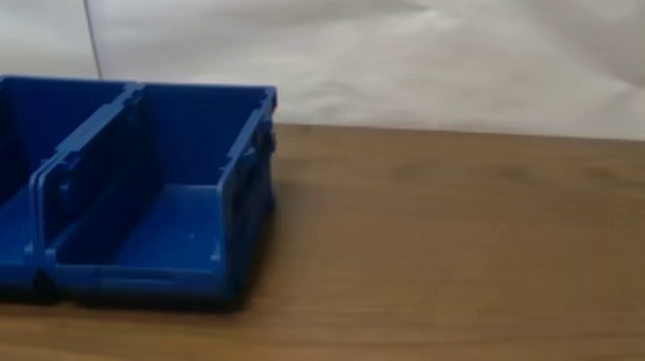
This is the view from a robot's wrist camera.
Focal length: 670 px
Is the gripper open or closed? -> Can't tell, gripper not visible
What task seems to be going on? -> Unclear, only blue bins on a table
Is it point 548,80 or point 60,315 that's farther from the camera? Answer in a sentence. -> In this photo, of point 548,80 and point 60,315, the more distant one is point 548,80.
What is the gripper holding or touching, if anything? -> Nothing can be seen being held or touched, as no part of the gripper is in view.
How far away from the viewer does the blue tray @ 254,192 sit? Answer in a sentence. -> The blue tray @ 254,192 sits 41.1 cm from the camera.
